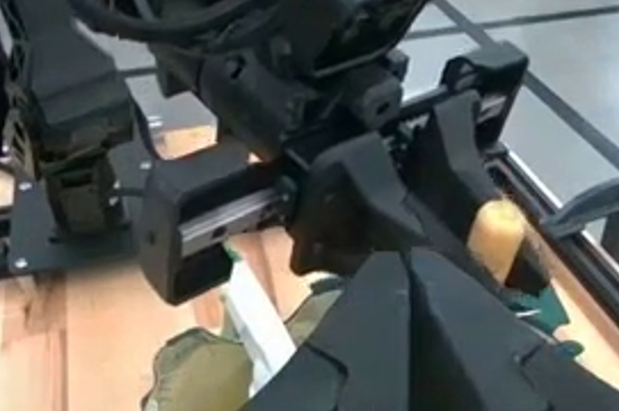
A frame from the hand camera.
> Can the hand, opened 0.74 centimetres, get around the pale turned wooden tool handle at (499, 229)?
No.
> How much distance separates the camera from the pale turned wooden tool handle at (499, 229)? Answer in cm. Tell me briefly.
The pale turned wooden tool handle at (499, 229) is at a depth of 24.5 centimetres.
